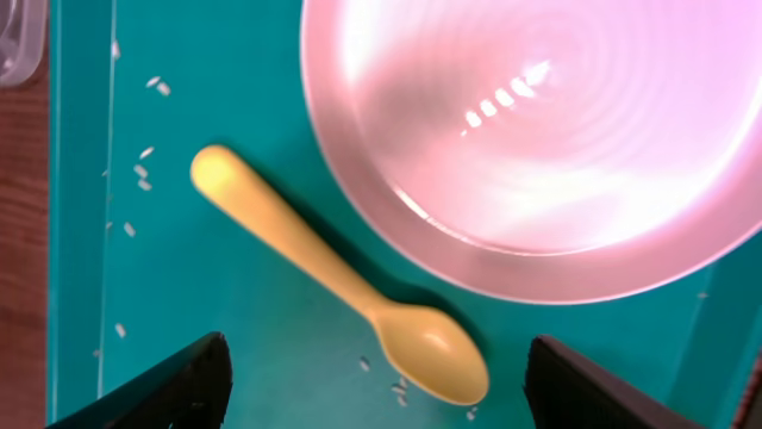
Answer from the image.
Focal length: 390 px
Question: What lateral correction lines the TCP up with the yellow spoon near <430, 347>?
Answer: 2 centimeters to the right

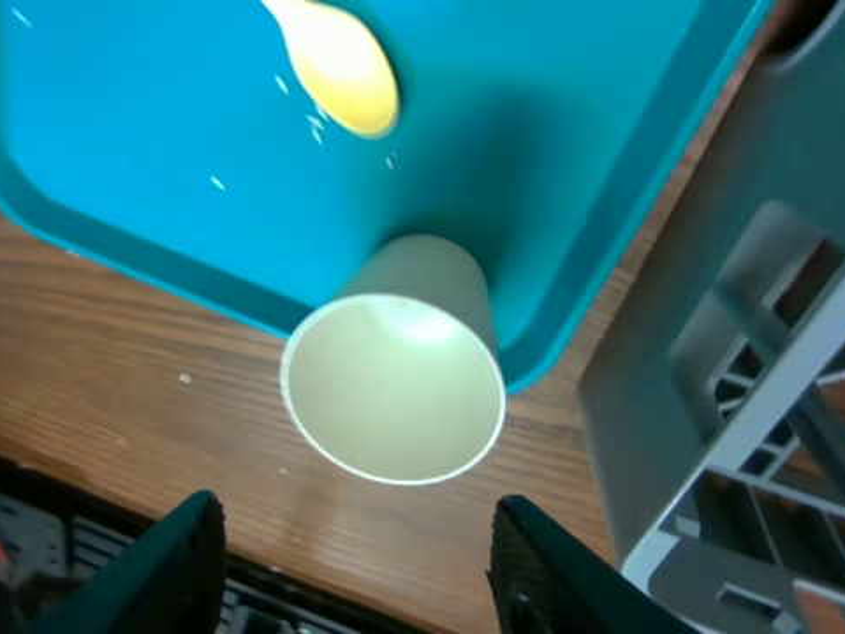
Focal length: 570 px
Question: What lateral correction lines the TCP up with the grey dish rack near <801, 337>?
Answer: 11 centimeters to the right

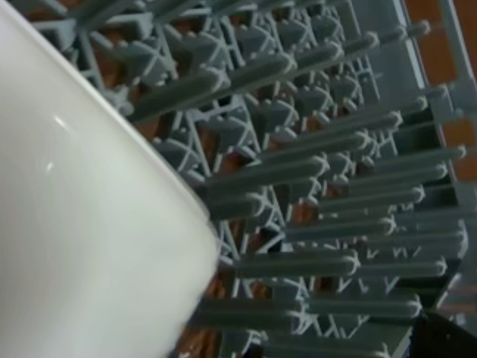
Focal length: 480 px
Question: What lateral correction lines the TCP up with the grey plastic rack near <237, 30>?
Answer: 1 centimeter to the right

